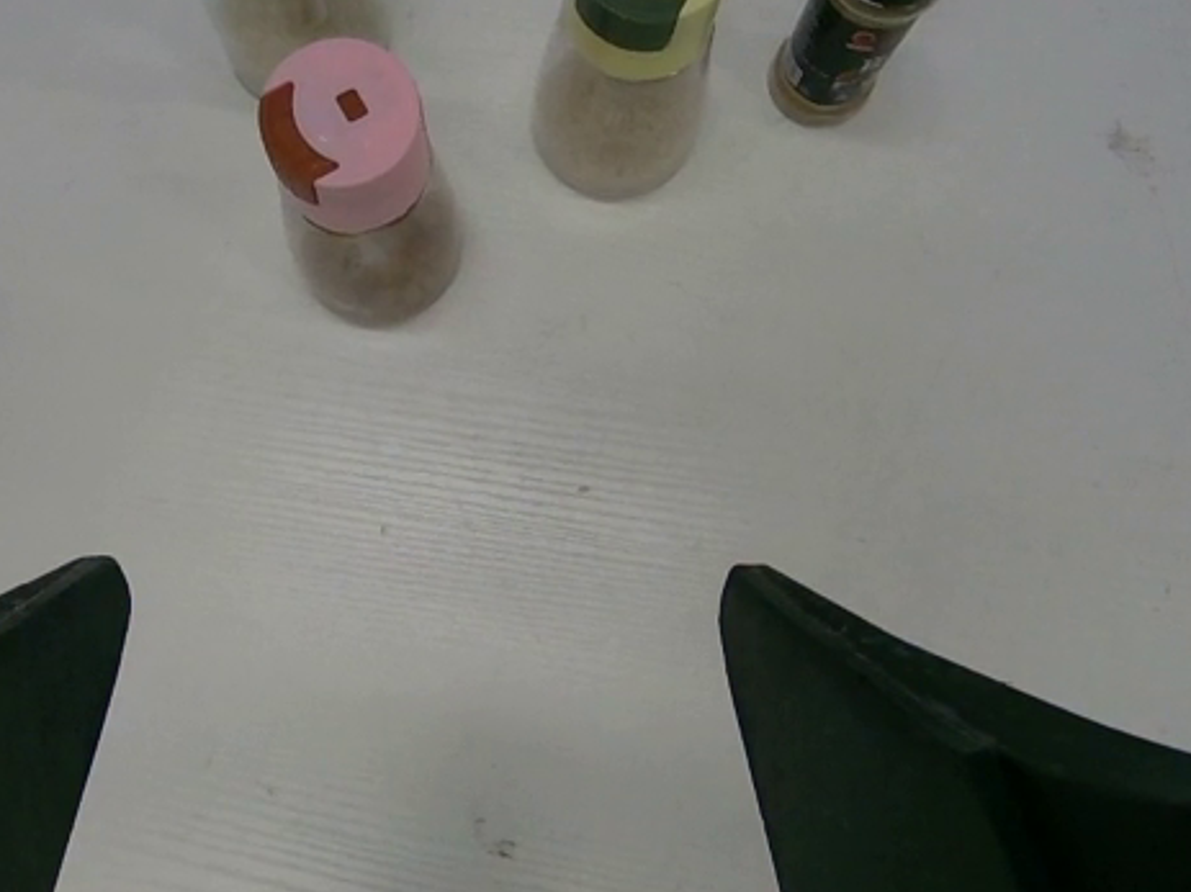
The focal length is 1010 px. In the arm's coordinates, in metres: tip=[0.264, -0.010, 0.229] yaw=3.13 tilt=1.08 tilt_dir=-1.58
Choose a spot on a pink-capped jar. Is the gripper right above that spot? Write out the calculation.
Pink-capped jar: at (348, 129)
Where the gripper would land: (452, 631)
Offset right in the image ≈ -0.028 m
Offset up in the image ≈ 0.134 m
Image right, in the arm's axes = (cos(yaw), sin(yaw)) = (cos(3.13), sin(3.13)) = (-1.000, 0.012)
Image up, in the arm's axes = (-sin(yaw), cos(yaw)) = (-0.012, -1.000)
Move = offset right · image right + offset up · image up = -0.028 · (-1.000, 0.012) + 0.134 · (-0.012, -1.000) = (0.026, -0.134) m
New position = tip + move = (0.264, -0.010) + (0.026, -0.134) = (0.290, -0.144) m
Distance to move = √(0.026² + (-0.134)²) = 0.136 m
Lined up (within 0.02 m)? 0.136 ≥ 0.02, so no
